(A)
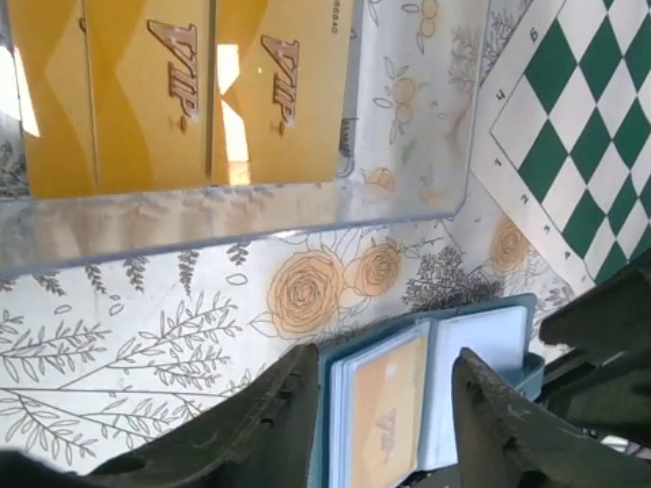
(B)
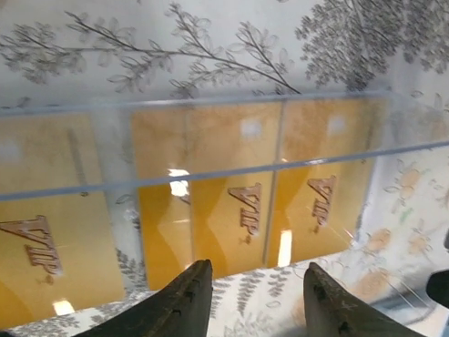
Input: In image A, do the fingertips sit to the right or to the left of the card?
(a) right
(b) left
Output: a
